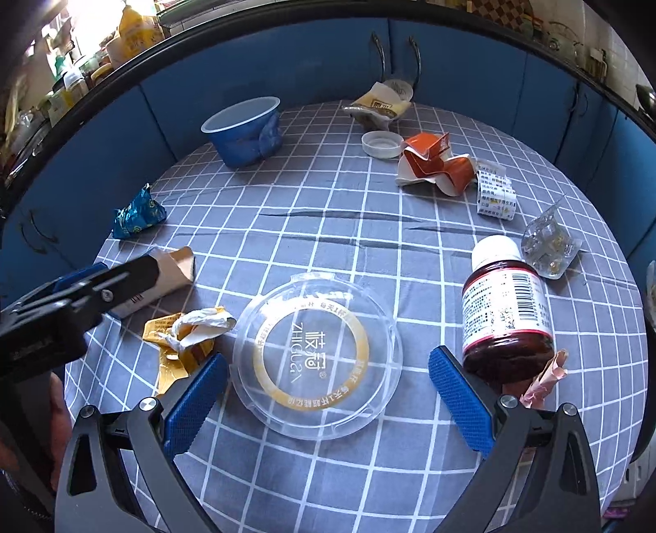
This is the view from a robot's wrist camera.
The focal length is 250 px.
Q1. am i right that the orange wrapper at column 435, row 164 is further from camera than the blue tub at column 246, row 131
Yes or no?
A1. No.

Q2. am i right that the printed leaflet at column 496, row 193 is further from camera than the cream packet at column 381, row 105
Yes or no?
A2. No.

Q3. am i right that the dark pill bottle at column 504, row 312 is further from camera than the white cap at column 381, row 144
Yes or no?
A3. No.

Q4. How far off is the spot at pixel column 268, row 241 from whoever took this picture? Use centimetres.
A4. 17.2 centimetres.

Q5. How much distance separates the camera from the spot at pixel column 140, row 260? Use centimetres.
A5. 11.3 centimetres.

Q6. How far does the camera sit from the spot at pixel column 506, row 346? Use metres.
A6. 0.074 metres.

